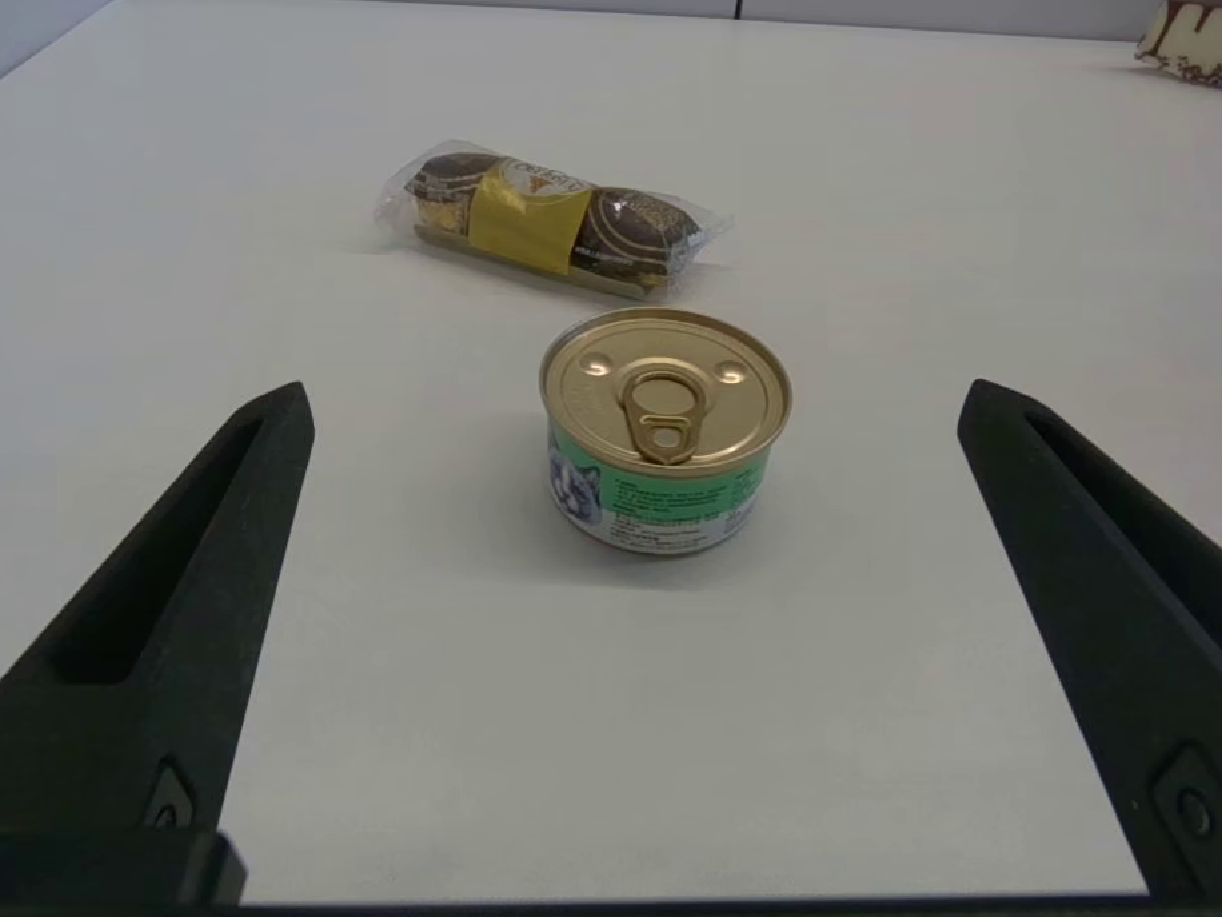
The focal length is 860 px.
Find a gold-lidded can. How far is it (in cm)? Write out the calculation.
Location: (667, 398)
Opposite edges: (604, 541), (695, 314)
Size in pixels = sqrt((695 - 604)^2 + (541 - 314)^2) = 245 px
Real size ≈ 7.6 cm
Distance = focal length * real size / size in pixels = 860 * 7.6 / 245 = 26.7 cm
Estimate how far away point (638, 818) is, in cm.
21.5
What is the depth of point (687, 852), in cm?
20.9
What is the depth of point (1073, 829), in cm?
21.1
